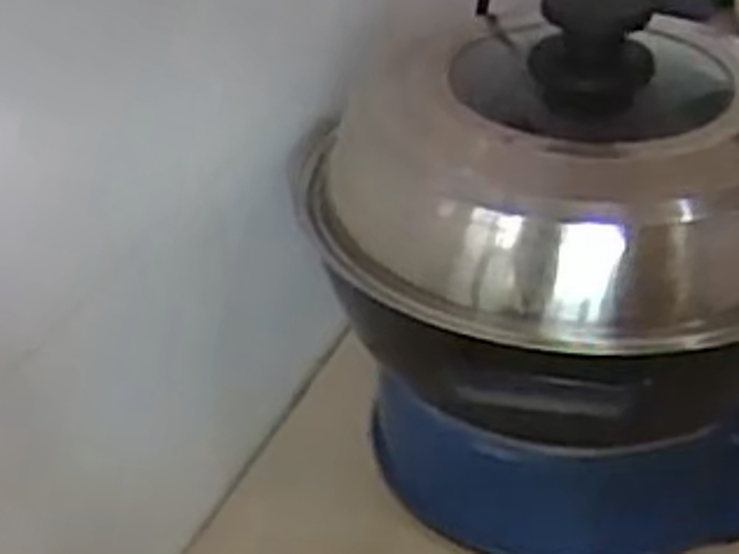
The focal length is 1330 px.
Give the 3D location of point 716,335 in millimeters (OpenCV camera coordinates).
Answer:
(172, 29, 645)

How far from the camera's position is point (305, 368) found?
914 millimetres

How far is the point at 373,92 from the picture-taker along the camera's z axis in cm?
74.5

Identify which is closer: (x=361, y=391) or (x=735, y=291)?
(x=735, y=291)

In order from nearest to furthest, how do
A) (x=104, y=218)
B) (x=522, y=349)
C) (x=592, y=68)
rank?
(x=522, y=349), (x=592, y=68), (x=104, y=218)

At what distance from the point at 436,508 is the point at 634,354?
0.234 m

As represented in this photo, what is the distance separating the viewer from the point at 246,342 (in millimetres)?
889

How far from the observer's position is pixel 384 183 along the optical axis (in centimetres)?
73.1

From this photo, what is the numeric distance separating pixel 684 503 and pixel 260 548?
258 mm

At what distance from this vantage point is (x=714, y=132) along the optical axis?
2.253ft

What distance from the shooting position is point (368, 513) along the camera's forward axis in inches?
33.45

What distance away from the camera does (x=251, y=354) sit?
895mm

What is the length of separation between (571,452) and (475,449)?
6.5 cm

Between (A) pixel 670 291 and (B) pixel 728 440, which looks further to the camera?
(B) pixel 728 440

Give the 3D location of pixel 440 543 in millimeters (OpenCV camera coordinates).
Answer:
(45, 167, 829)

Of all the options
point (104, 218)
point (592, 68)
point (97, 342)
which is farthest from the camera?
point (104, 218)

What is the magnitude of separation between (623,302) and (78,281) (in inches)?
18.76

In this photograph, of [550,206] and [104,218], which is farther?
[104,218]

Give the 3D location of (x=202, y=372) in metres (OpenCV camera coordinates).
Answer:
(-0.109, 0.063, 0.887)

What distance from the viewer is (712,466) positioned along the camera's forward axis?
0.773 meters

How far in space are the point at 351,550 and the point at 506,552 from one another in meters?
0.095

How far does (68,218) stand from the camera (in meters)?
0.970

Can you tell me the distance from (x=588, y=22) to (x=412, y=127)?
0.368 ft
